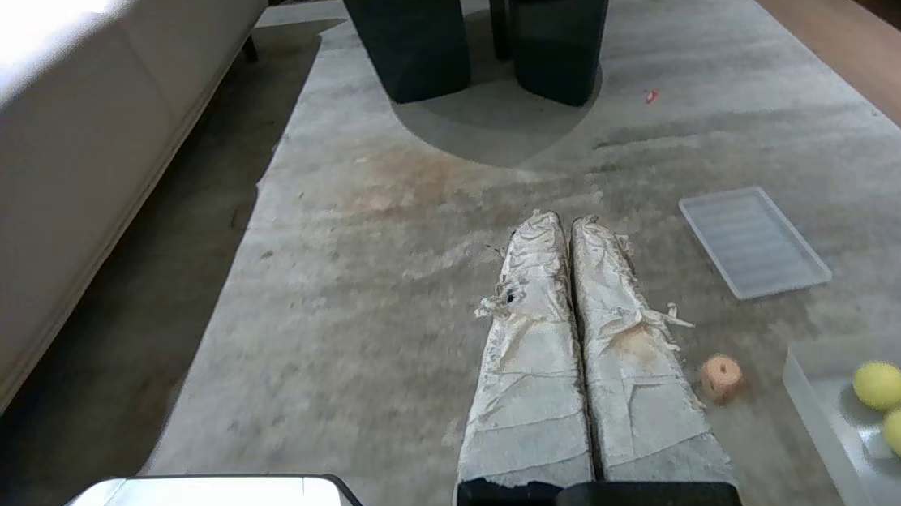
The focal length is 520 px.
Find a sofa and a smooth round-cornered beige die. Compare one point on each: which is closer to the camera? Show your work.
Sofa: at (74, 20), depth ≈ 94.1 cm
Smooth round-cornered beige die: at (720, 378), depth ≈ 76.4 cm
Compare the depths: 76.4 < 94.1
Closer: smooth round-cornered beige die
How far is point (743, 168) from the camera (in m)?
1.167
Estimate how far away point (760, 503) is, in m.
0.686
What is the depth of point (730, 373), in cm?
76.5
